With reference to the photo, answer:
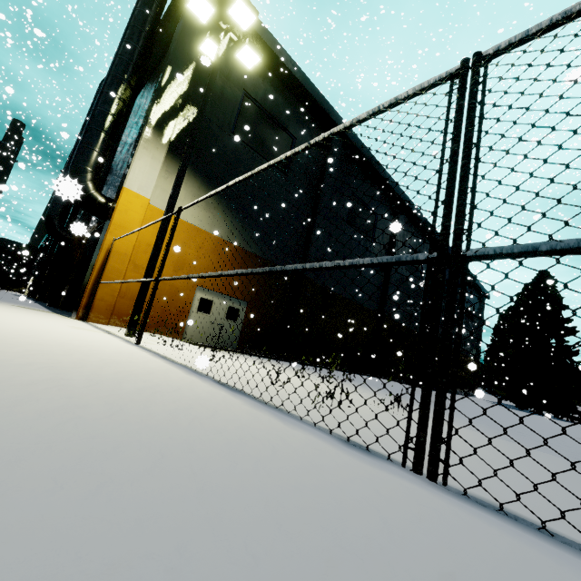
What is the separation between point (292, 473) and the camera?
4.45 feet

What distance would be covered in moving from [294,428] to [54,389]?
156 cm

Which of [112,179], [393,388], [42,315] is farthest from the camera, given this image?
[112,179]

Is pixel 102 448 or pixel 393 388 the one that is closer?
pixel 102 448

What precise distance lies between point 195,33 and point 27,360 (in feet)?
50.8

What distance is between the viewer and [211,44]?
31.4 ft

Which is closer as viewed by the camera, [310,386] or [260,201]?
[310,386]

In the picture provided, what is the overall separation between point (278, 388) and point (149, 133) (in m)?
11.6

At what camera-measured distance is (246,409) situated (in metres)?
2.37

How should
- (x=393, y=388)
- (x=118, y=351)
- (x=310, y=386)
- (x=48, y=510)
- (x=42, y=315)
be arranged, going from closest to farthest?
(x=48, y=510) < (x=118, y=351) < (x=310, y=386) < (x=42, y=315) < (x=393, y=388)

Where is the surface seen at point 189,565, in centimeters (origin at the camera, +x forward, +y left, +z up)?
(69, 24, -65)

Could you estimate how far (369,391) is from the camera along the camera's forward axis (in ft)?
28.2

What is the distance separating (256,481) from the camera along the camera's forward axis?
1188 mm

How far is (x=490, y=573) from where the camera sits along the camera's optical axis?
0.92 m

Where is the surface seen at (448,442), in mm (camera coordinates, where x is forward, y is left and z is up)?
(1629, -883, -853)

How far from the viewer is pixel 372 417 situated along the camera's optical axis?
3.30 meters

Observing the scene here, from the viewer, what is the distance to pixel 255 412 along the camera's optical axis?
2334 mm

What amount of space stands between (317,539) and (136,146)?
1331 cm

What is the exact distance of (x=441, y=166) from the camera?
2.15 metres

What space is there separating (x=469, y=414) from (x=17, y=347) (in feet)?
33.0

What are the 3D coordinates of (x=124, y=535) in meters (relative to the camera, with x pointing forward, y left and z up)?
(0.75, 0.43, -0.63)

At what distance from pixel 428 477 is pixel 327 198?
18.5 metres

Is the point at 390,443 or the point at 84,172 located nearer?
the point at 390,443
